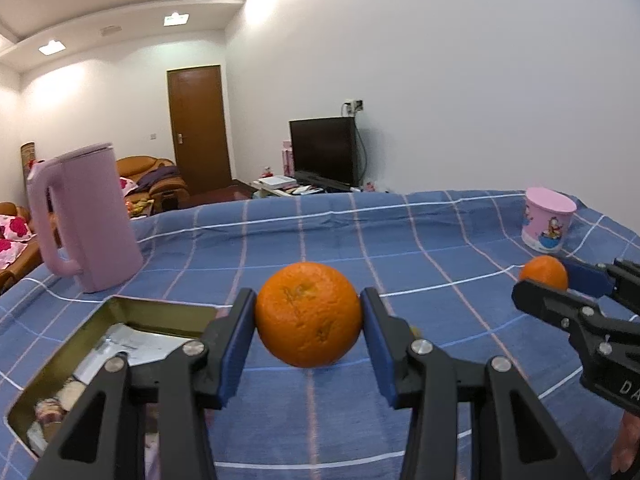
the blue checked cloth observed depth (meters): 0.147
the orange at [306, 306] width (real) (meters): 0.042
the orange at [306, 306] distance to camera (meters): 0.100
